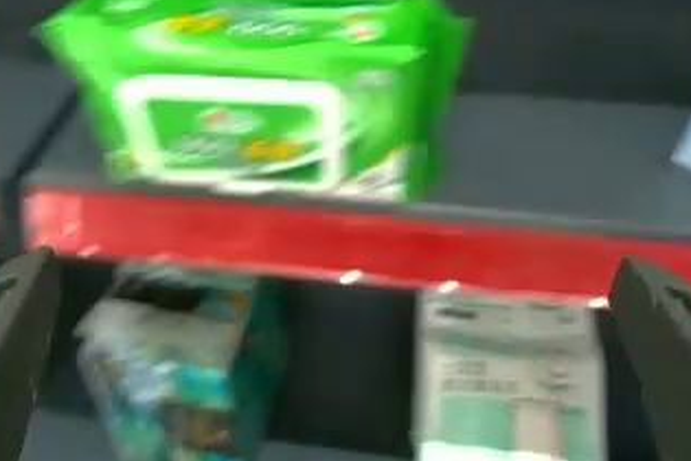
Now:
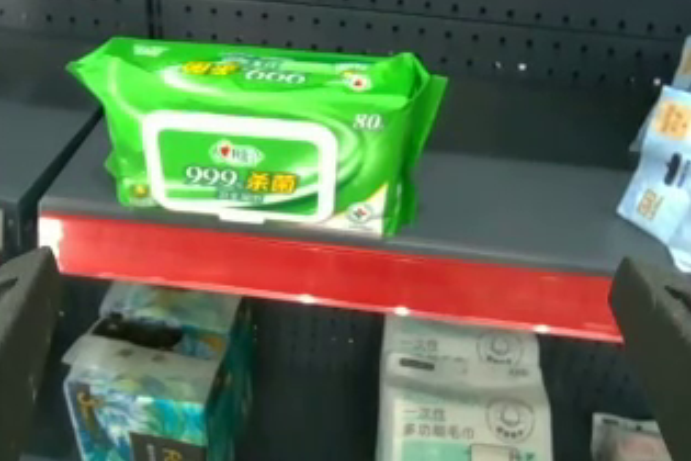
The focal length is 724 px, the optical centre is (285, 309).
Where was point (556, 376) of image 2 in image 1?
[612, 319]
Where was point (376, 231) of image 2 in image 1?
[391, 197]
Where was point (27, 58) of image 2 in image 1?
[24, 7]
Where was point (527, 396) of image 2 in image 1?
[575, 346]
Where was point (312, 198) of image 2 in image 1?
[317, 165]
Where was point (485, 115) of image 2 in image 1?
[528, 43]
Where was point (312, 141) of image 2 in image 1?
[311, 104]
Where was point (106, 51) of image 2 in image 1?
[84, 8]
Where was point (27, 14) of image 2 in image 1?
out of view
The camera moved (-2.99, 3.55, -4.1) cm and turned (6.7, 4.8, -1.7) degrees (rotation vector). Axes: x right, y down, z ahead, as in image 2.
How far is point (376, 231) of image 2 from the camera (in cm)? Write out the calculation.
In image 1: (391, 197)
Lens distortion: small
Corrected for the turn = (391, 197) rotated by (-6.7, -4.8, 1.7) degrees = (331, 285)
Disparity in y = 285 - 231 = 54 px
Pixels from centre = 285 - 309 = -24 px
Depth = (focal length * move down - pixels from centre * move ahead) / disparity = (724 * 3.55 - (-24) * (-4.1)) / 54 = (2570.2 - 98.4) / 54 = 2471.8 / 54 = 45.8 cm
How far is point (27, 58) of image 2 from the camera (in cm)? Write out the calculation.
In image 1: (24, 7)
Lens distortion: small
Corrected for the turn = (24, 7) rotated by (-6.7, -4.8, 1.7) degrees = (-26, 86)
Disparity in x = -26 - 27 = -53 px
Pixels from centre = -26 - 285 = -311 px
Depth = (focal length * move right - pixels from centre * move ahead) / disparity = (724 * (-2.99) - (-311) * (-4.1)) / (-53) = (-2164.76 - 1275.1) / (-53) = -3439.86 / (-53) = 64.9 cm
